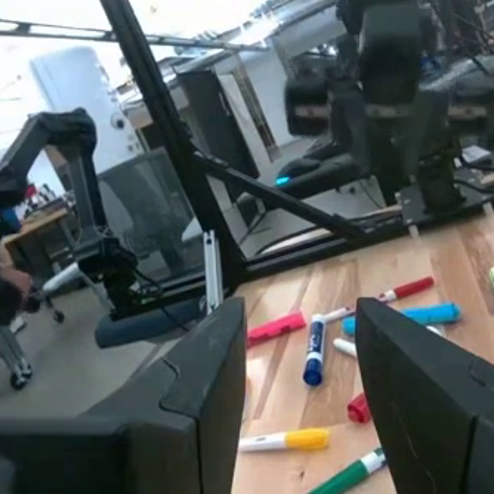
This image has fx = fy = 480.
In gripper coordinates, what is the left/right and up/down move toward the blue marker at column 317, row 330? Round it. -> 6 centimetres right, 23 centimetres down.
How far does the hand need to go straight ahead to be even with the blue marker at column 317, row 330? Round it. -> 36 centimetres.
